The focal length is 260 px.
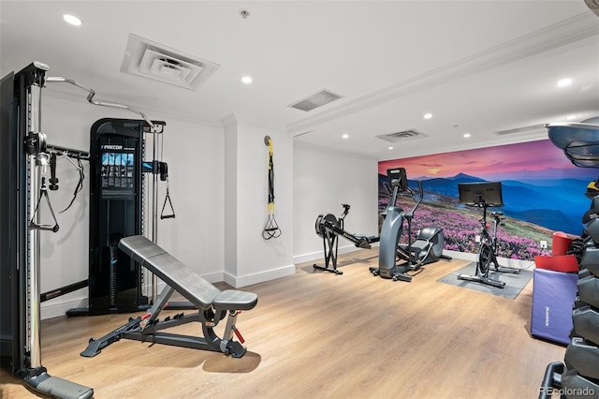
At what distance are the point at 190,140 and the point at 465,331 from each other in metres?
4.22

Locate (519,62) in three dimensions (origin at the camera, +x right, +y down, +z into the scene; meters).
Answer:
(1.94, -1.20, 2.27)

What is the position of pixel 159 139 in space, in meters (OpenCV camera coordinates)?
(-1.96, -0.85, 3.61)

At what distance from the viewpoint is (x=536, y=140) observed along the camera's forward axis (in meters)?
4.83

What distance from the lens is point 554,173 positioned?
4.65 metres

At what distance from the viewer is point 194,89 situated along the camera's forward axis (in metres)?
3.00

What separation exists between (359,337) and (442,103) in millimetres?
2967

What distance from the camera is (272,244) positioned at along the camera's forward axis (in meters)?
4.36

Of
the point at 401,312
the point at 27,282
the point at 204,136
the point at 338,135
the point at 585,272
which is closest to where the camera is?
the point at 585,272

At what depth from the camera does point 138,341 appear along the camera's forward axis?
238 centimetres

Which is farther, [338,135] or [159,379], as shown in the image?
[338,135]

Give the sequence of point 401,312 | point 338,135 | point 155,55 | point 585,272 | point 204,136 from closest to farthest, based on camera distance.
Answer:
1. point 585,272
2. point 155,55
3. point 401,312
4. point 204,136
5. point 338,135

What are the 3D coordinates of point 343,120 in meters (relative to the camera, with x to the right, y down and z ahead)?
(0.69, -1.23, 4.00)

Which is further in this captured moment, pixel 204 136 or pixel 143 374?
pixel 204 136

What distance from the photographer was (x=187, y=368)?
2004mm

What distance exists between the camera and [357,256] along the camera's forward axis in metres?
6.14

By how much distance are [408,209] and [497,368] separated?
5.08 m

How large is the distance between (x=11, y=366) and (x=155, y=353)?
3.03 ft

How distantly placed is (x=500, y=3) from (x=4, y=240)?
379 centimetres

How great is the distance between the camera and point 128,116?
3.50 metres

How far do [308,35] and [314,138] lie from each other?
3185mm

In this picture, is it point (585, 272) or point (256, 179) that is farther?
point (256, 179)

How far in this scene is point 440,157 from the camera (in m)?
6.16
